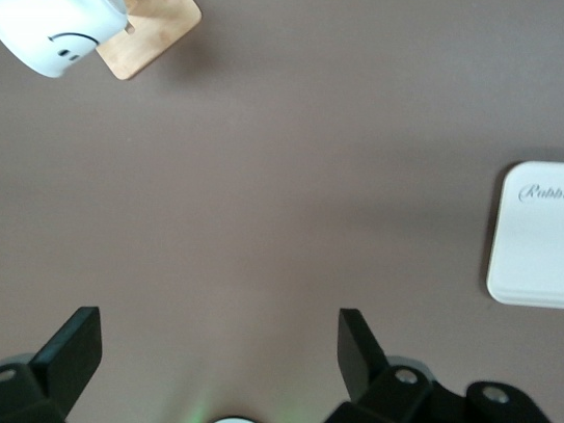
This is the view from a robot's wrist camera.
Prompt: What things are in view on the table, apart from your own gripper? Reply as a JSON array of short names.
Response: ["white cup", "wooden board", "white plastic lid"]

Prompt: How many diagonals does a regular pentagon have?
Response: A regular pentagon has five diagonals.

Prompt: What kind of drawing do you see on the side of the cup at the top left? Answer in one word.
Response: Face

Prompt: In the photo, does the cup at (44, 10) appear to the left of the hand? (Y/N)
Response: Y.

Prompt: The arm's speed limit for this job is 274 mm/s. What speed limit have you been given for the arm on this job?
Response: The arm's speed limit is 274 mm/s.

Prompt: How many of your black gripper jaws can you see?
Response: Two jaws

